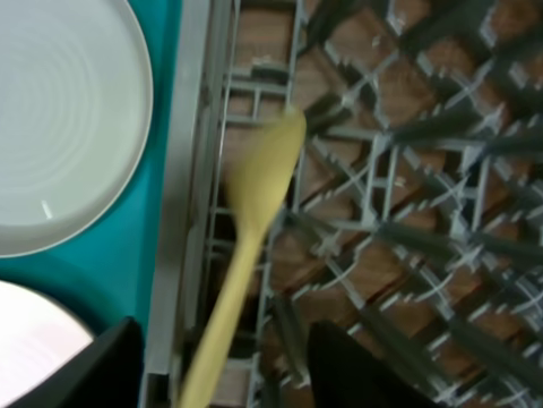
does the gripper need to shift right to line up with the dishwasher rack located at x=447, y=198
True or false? True.
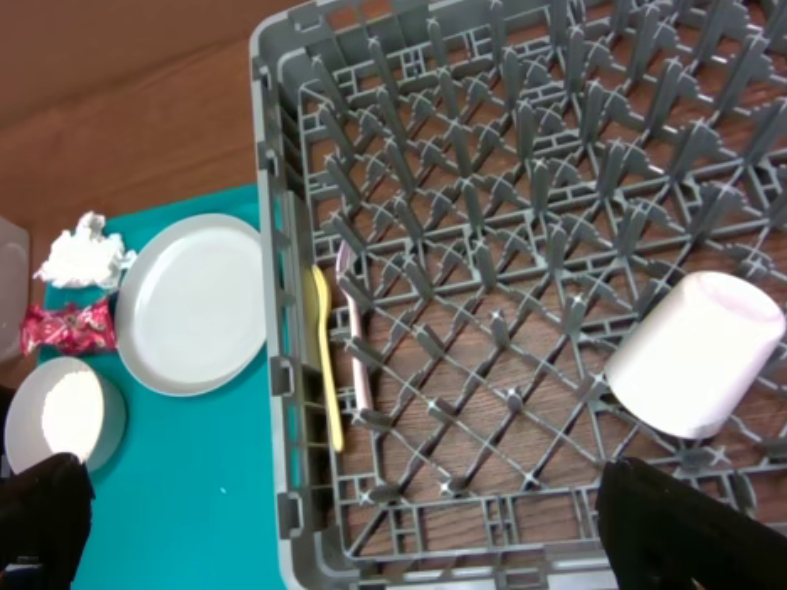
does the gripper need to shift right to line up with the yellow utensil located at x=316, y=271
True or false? False.
